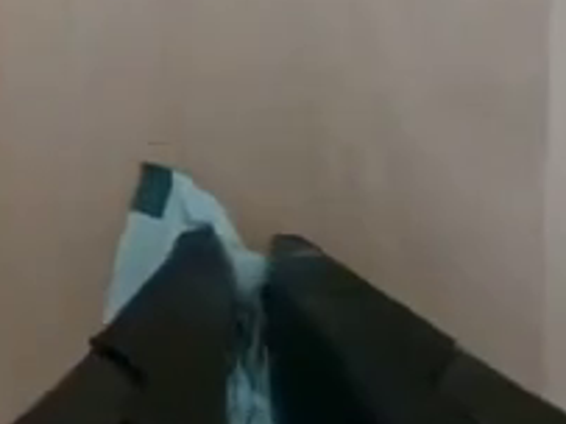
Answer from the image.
Pixel (327, 129) — depth?
1. 32.7 cm 2. 19.3 cm 3. 11.4 cm 4. 6.7 cm
3
How far back from the lens is pixel (531, 43)?
1. 11.6 cm 2. 7.3 cm
1
Depth reading at pixel (291, 352)?
1. 19.5 cm 2. 4.2 cm 3. 1.9 cm 4. 9.0 cm
4
